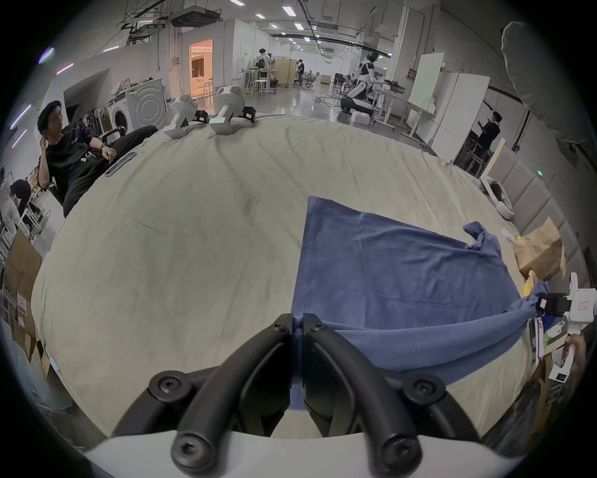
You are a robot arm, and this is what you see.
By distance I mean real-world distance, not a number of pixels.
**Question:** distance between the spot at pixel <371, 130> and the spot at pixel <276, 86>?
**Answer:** about 4.46 m

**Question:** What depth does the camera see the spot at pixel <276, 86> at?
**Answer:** about 4.54 m

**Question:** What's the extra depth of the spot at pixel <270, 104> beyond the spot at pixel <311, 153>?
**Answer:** about 2.57 m

